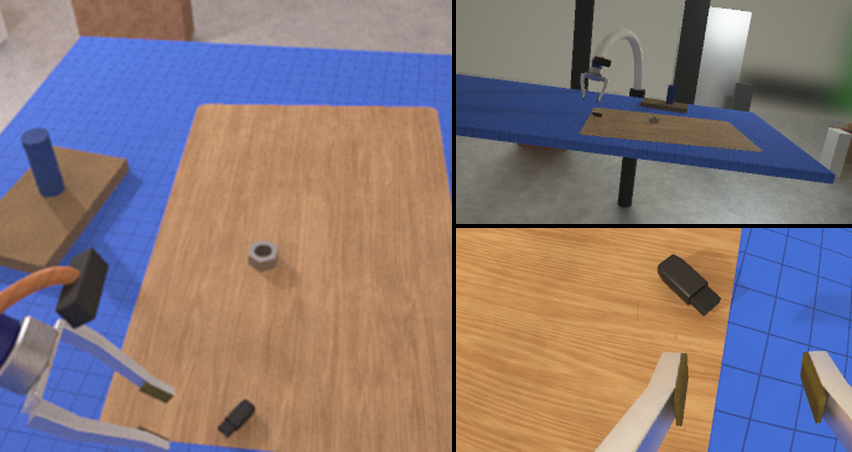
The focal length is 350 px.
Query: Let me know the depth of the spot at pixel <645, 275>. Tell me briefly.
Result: Estimated at 8.0in.
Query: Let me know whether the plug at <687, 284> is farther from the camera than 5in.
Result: yes
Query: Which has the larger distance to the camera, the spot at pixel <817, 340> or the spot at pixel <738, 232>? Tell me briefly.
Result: The spot at pixel <738, 232> is further.
